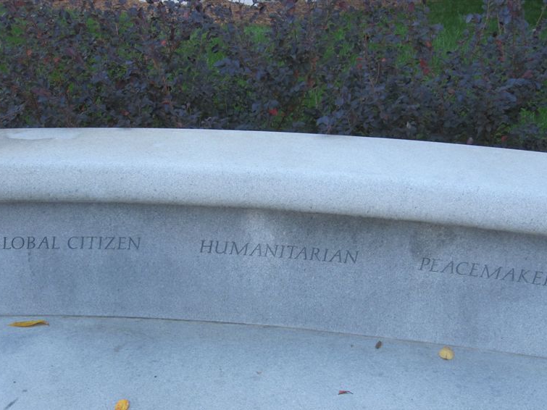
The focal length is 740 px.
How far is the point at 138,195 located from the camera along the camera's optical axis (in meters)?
3.07

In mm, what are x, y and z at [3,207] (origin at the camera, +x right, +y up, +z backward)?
(-1185, -11, -3268)

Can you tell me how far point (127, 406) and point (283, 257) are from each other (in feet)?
3.07

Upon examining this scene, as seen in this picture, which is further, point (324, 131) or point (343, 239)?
point (324, 131)

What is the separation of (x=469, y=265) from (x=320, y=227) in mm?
670

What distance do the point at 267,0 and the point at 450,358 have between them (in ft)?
7.16

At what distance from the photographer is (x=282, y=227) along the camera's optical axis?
10.8 feet

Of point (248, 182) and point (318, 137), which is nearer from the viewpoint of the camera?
point (248, 182)

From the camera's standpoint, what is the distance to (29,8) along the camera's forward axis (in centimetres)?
406

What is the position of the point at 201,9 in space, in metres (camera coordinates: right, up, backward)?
(-0.40, 1.09, -4.13)

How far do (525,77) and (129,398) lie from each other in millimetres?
2556

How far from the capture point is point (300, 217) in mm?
3251

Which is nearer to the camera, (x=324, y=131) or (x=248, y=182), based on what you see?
(x=248, y=182)

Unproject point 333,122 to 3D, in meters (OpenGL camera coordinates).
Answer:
(0.30, 0.41, -3.73)

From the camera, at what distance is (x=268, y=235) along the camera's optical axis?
3305 millimetres

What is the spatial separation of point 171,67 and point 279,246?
139cm

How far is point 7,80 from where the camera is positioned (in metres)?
3.95

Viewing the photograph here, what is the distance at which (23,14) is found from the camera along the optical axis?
13.5 feet

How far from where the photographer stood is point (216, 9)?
163 inches

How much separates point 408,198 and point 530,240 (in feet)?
1.98

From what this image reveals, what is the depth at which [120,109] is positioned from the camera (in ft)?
13.3
